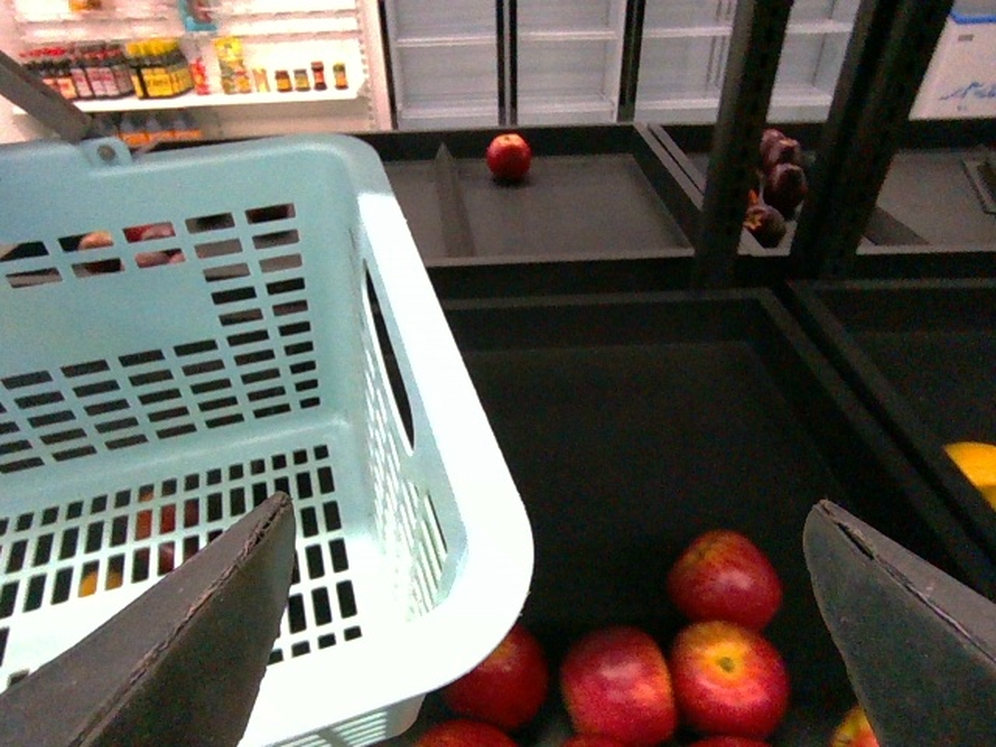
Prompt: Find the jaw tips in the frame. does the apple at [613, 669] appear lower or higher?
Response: lower

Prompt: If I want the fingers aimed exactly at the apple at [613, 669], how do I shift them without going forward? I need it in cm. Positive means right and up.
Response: [6.6, -29.0]

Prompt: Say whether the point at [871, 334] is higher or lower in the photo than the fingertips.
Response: higher

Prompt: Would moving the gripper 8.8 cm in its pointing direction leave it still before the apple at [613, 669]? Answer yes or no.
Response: yes

